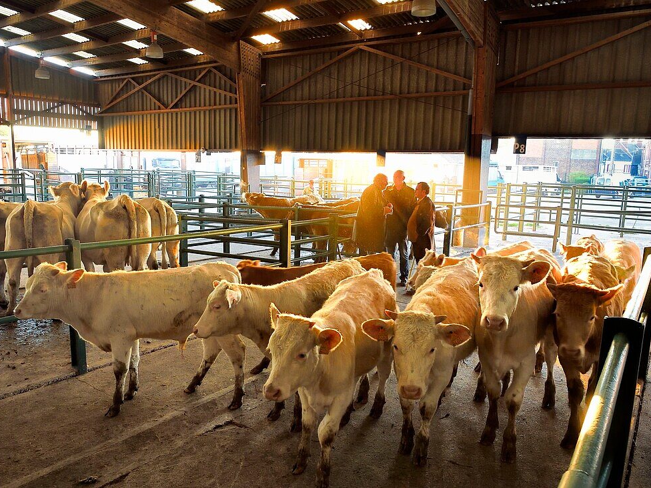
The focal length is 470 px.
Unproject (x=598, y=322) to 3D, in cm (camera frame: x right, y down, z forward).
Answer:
(203, 58, 352)

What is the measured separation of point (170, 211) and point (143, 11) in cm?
631

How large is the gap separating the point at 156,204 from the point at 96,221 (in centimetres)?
188

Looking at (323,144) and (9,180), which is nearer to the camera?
(323,144)

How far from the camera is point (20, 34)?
17152 mm

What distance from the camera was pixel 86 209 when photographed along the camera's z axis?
7.11 meters

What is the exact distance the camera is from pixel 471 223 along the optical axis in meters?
12.4

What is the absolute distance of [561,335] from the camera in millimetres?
3312

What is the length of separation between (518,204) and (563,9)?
5.41 m

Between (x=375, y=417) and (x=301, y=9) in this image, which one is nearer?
(x=375, y=417)

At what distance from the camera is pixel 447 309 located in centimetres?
349

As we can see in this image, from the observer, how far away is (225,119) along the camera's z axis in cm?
1772

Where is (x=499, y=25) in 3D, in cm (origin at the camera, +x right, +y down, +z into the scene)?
(450, -566, 1224)

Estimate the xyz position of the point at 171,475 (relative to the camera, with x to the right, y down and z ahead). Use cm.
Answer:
(-98, 146, 295)

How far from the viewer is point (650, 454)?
3349 mm

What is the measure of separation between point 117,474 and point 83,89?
72.9 feet

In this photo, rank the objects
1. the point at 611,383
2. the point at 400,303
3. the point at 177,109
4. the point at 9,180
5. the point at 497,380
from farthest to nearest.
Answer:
the point at 9,180
the point at 177,109
the point at 400,303
the point at 497,380
the point at 611,383

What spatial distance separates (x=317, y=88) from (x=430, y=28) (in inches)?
163

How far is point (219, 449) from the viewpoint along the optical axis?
3.24m

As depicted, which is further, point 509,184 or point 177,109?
point 177,109

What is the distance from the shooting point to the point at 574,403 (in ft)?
11.4

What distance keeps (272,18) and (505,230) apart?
31.0 ft

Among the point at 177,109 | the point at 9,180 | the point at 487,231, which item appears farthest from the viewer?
the point at 9,180
